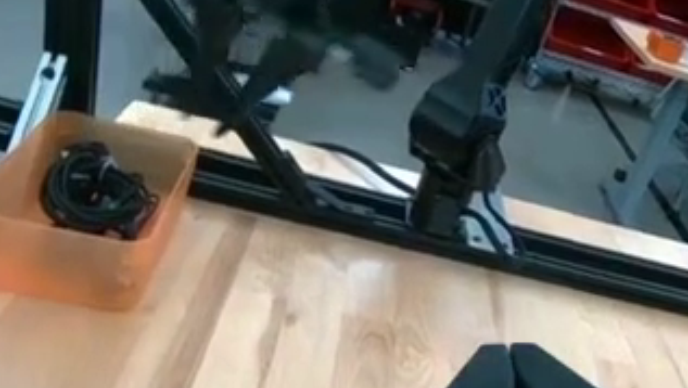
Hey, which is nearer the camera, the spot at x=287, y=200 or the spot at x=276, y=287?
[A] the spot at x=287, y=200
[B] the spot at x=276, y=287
B
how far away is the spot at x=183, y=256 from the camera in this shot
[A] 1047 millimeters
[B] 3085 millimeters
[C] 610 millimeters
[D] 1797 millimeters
C
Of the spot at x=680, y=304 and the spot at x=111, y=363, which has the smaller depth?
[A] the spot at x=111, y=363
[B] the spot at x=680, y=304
A
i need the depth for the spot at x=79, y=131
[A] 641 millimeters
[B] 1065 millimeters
A
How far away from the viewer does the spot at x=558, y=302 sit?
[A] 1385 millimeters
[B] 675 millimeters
B
